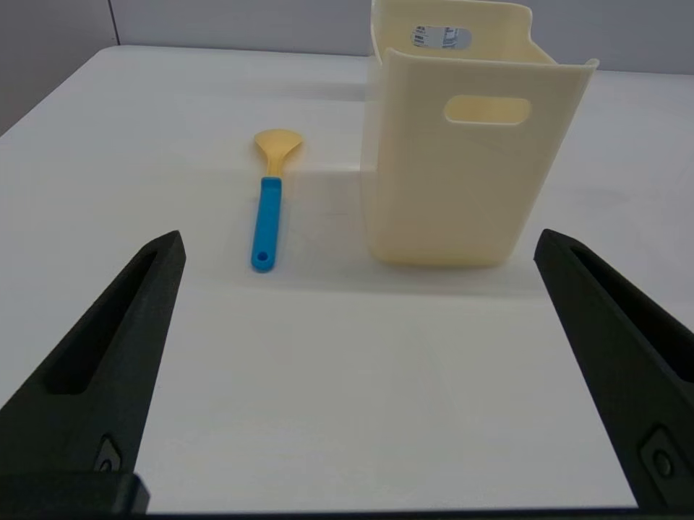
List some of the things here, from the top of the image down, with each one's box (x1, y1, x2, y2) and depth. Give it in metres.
cream plastic bin: [362, 0, 598, 266], 0.230 m
blue-handled spoon: [251, 129, 303, 272], 0.379 m

